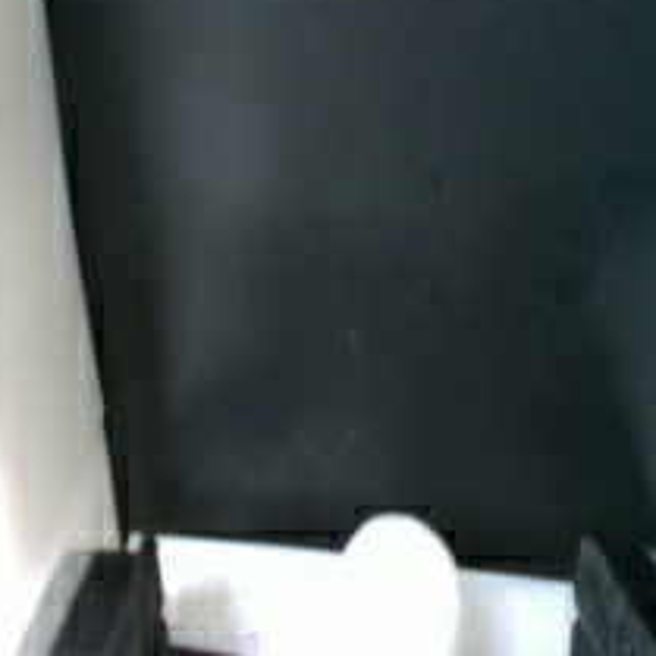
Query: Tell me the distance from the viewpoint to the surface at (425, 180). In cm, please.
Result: 8.8 cm or so.
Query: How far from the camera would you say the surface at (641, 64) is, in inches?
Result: Depth: 3.2 in.
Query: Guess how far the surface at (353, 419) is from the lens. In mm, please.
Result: Close to 101 mm.
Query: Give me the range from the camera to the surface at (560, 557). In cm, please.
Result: 10.2 cm, roughly.
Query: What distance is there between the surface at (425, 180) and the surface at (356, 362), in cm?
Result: About 2.4 cm.
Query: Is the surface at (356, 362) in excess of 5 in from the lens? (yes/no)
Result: No
